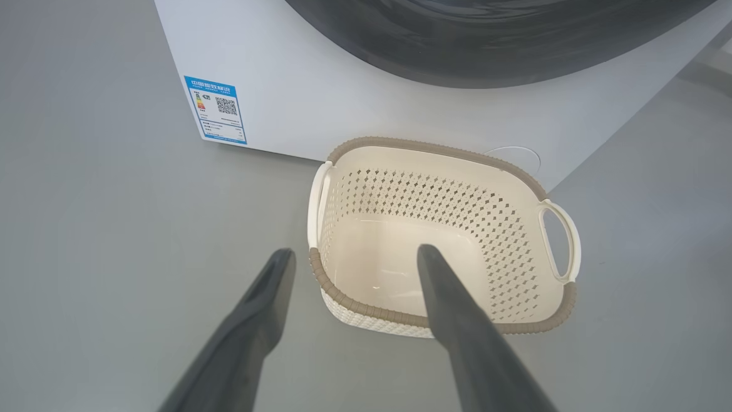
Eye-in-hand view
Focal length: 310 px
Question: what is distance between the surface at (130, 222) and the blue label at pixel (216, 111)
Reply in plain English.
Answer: Approximately 18.7 cm.

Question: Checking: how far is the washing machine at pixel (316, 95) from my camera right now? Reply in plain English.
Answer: The depth is 38.3 cm.

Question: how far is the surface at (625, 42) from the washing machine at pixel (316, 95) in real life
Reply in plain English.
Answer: Close to 31.3 cm.

